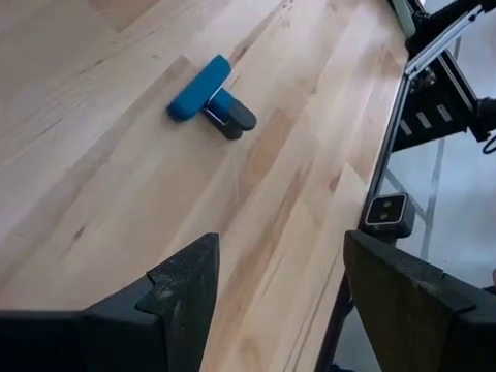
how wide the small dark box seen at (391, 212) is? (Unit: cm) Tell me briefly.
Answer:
Maybe 5.2 cm.
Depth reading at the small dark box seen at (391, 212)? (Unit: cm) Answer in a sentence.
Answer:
The small dark box seen at (391, 212) sits about 37.8 cm away.
